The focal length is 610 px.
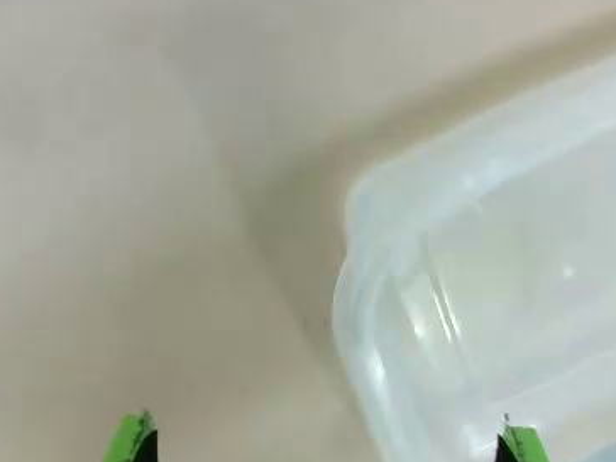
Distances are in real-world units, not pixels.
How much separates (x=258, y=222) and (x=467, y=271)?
9.2 cm

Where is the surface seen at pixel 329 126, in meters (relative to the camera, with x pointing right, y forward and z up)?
(0.008, 0.232, 0.040)

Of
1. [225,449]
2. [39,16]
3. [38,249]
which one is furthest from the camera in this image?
[225,449]

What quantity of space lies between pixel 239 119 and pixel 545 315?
6.47 inches

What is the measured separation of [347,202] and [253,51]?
69mm

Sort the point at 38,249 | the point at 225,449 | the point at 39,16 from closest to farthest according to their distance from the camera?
the point at 39,16 → the point at 38,249 → the point at 225,449

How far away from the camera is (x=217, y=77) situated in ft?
0.72

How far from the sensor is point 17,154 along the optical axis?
0.22m

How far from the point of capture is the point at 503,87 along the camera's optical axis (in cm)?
23.7

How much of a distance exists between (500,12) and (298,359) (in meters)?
0.17

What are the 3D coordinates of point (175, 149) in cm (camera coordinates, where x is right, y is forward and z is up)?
(-5.0, 22.6, 3.1)

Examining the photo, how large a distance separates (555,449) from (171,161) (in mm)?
244

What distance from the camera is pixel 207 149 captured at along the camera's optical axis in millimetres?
228

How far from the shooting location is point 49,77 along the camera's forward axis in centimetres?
21.1

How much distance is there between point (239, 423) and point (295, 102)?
0.467 ft

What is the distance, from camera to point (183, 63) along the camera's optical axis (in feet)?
0.71

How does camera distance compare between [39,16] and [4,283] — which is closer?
[39,16]

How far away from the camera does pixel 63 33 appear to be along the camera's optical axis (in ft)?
0.68

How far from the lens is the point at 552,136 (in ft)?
0.81

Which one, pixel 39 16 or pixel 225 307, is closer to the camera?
pixel 39 16

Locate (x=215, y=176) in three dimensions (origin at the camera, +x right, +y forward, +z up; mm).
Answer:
(-35, 231, 21)

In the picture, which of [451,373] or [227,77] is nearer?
[227,77]

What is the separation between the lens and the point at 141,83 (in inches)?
8.55
